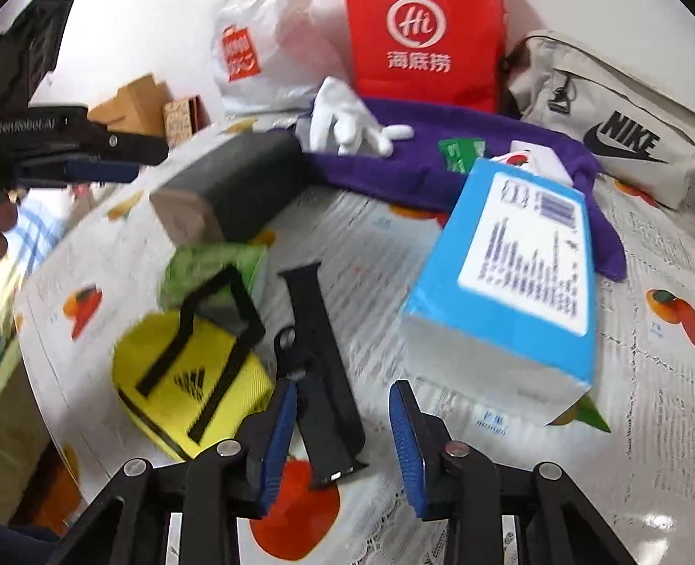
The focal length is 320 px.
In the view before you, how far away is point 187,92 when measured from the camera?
2.435 feet

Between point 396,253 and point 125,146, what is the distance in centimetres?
19.3

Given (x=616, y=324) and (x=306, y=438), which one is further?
(x=616, y=324)

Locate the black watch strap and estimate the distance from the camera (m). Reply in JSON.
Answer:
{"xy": [324, 370], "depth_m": 0.166}

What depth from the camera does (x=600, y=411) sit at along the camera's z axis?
13.1 cm

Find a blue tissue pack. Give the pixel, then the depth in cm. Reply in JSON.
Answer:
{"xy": [506, 287], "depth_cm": 12.5}

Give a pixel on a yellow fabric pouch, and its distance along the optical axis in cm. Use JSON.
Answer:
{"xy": [193, 375], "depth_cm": 15.6}

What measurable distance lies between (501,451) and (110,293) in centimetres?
31.9

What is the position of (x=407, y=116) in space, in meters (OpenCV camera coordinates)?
(0.082, -0.229, 0.387)

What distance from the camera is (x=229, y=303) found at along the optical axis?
0.183 meters

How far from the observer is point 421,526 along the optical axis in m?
0.110

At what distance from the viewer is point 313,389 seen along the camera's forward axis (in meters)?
0.158

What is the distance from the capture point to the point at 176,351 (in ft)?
0.540

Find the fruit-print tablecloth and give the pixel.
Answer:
(645, 421)

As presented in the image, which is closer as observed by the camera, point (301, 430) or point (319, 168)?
point (301, 430)

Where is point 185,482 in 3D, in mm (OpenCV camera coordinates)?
(-39, 47, 58)

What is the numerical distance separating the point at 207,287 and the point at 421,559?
0.185 m

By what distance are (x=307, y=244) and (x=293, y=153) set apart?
0.087 m

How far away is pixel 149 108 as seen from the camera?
742 millimetres

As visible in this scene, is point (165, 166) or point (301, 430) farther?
point (165, 166)

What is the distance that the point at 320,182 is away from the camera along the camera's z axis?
0.970 feet
